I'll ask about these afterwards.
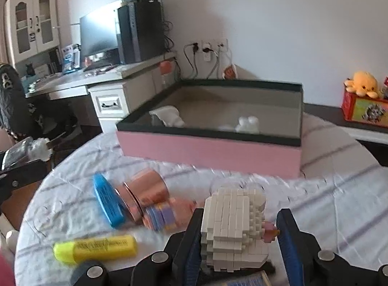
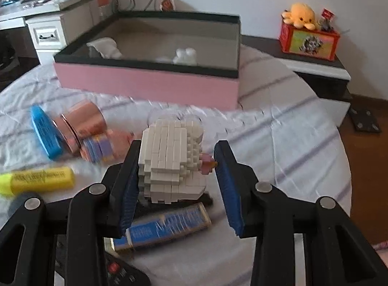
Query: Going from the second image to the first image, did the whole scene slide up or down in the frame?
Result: Down.
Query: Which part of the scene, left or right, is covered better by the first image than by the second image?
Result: Left.
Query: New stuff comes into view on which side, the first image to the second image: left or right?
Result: Right.
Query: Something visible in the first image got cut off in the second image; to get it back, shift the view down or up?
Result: Up.
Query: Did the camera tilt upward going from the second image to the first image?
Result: Yes.
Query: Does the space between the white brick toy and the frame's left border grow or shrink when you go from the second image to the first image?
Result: Grow.
